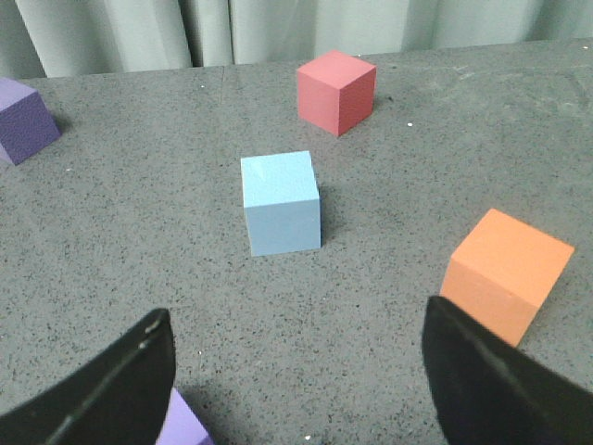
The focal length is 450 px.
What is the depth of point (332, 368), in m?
0.321
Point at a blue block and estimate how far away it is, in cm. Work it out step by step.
Pixel: (281, 194)
Opposite edges: (276, 155), (287, 252)
Size in pixels = sqrt((287 - 276)**2 + (252 - 155)**2) = 98 px
Real size ~ 8.3 cm
Depth = focal length * real size / size in pixels = 450 * 8.3 / 98 = 38.1 cm
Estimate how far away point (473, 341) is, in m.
0.089
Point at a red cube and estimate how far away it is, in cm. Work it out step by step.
Pixel: (336, 82)
Opposite edges: (336, 51), (336, 135)
Size in pixels = 135 - 51 = 84 px
Real size ~ 9.5 cm
Depth = focal length * real size / size in pixels = 450 * 9.5 / 84 = 50.9 cm
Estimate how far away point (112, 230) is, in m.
0.421
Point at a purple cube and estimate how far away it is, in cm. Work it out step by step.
Pixel: (28, 125)
Opposite edges: (30, 87), (30, 156)
Size in pixels = 156 - 87 = 69 px
Real size ~ 7.2 cm
Depth = focal length * real size / size in pixels = 450 * 7.2 / 69 = 47.0 cm
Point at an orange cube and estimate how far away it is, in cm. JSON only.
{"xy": [505, 268], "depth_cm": 29.7}
